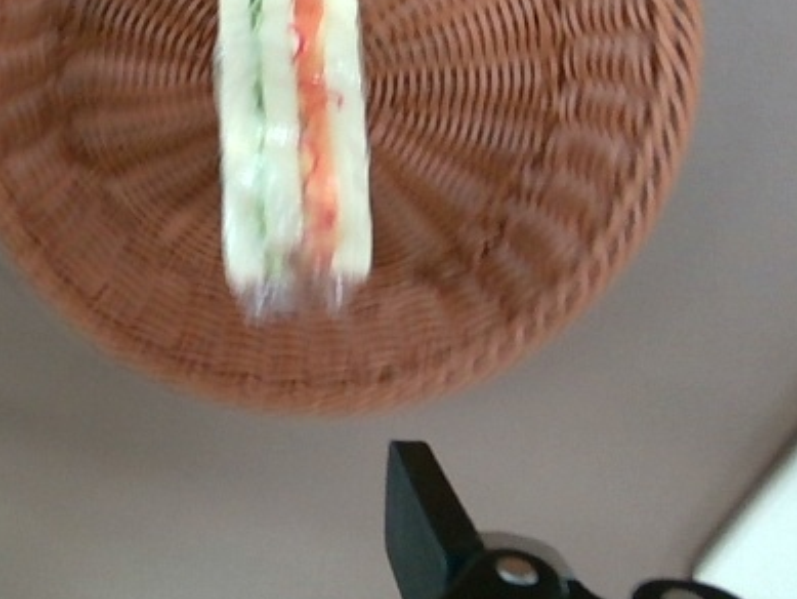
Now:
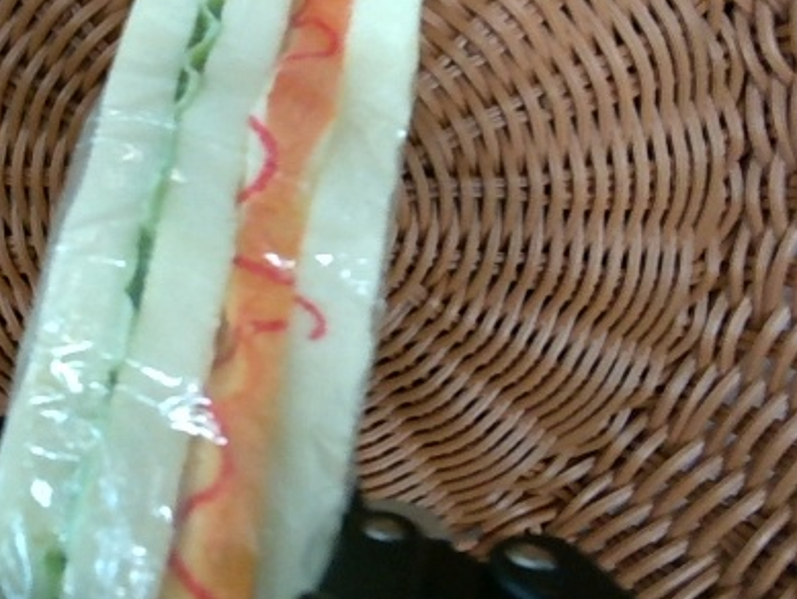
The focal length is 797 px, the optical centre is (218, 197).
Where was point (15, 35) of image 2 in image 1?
[151, 15]
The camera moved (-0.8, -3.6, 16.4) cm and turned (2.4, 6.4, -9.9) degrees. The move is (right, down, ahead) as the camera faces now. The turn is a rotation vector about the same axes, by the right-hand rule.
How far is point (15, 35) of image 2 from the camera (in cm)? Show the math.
In image 1: (151, 15)
Lens distortion: small
Without the rotation = (151, 15) rotated by (-2.4, -6.4, 9.9) degrees = (91, 31)
Shift in x = 91 − 15 = 76 px
Pixels from centre = 91 − 218 = -127 px
Depth = (focal length × move right − pixels from centre × move ahead) / shift = (797 × (-0.8) − (-127) × 16.4) / 76 = (-637.6 − (-2082.8)) / 76 = 1445.2 / 76 = 19.0 cm
